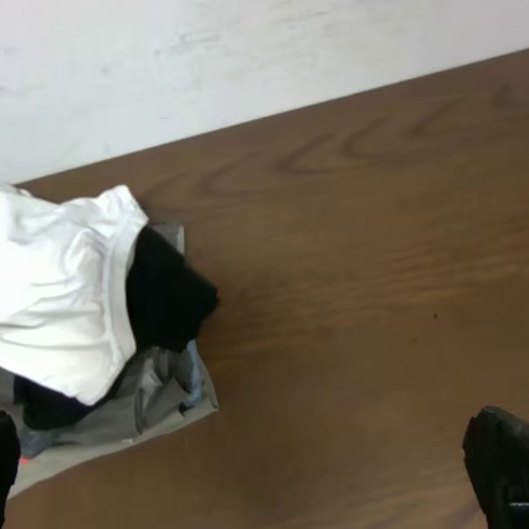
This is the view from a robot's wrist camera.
Operator: from the fingertips, is the white garment at (41, 252) under 8.3 inches away
Reply YES or NO.
Robot: NO.
